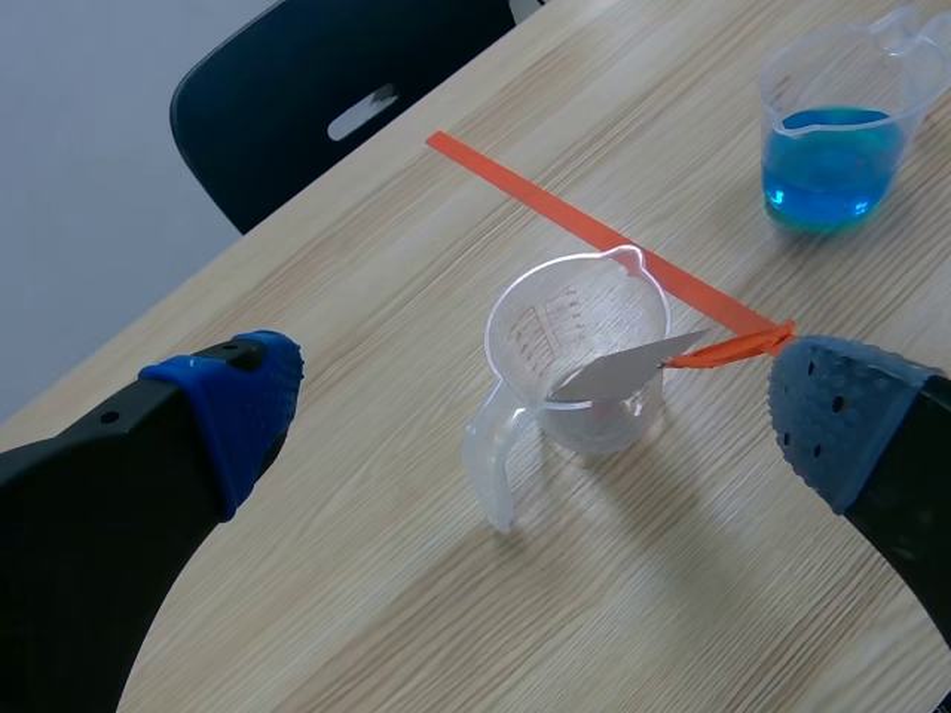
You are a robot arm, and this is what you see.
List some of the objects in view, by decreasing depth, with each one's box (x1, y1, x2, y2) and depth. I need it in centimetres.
1. black chair: [171, 0, 514, 233], 67.5 cm
2. measuring cup with blue liquid: [761, 6, 951, 230], 38.4 cm
3. orange tape strip: [426, 132, 777, 334], 37.5 cm
4. clear plastic measuring cup: [464, 247, 670, 532], 34.2 cm

